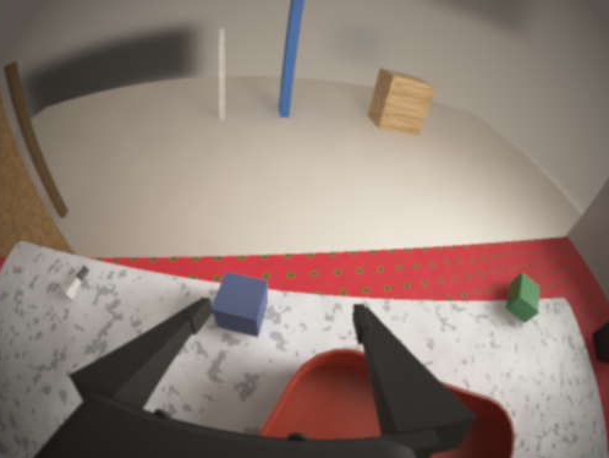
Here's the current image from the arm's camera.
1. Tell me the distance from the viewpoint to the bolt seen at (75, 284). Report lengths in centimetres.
15.2 cm
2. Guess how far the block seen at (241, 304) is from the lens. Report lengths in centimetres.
14.8 cm
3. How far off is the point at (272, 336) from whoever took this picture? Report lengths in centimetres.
16.4 cm
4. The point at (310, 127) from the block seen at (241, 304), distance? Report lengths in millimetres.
2426 mm
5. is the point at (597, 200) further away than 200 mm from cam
yes
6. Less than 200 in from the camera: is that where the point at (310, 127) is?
yes
